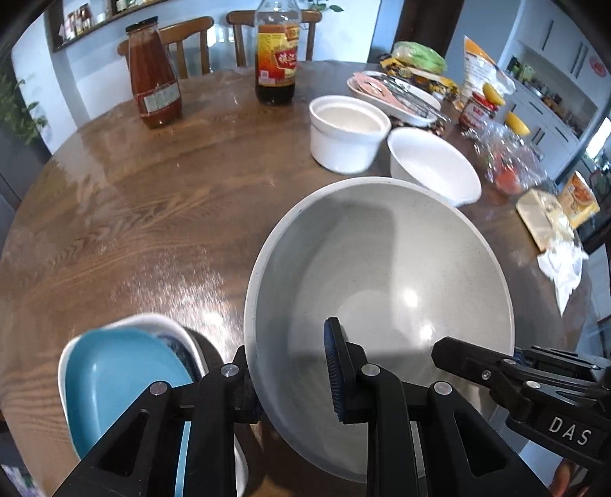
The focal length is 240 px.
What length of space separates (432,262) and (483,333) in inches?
2.17

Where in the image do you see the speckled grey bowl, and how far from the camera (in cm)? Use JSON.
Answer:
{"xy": [383, 269], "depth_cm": 14.1}

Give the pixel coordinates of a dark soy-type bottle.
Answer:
(276, 54)

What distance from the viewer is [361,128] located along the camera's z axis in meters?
0.250

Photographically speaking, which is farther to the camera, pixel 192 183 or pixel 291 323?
pixel 192 183

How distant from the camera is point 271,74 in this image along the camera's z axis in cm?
27.3

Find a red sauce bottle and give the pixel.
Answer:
(154, 73)

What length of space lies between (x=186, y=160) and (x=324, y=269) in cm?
22.7

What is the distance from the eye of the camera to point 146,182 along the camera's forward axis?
0.228m

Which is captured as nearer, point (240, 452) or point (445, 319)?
point (240, 452)

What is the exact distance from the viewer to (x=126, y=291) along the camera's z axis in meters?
0.165

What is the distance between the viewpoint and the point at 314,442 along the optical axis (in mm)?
64

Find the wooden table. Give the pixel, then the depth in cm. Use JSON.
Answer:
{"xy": [121, 214], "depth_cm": 20.4}

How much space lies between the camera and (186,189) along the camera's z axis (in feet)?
0.742

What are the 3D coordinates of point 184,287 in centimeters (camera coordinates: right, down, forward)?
(-9.8, 3.1, 17.5)

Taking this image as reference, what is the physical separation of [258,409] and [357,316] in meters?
0.087

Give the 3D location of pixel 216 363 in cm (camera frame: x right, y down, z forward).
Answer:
(-6.4, 8.1, 14.9)

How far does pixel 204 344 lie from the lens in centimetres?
15.5

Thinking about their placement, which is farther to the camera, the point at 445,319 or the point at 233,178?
the point at 233,178

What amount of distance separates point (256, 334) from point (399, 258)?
0.100 meters

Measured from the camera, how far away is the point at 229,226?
20.7cm
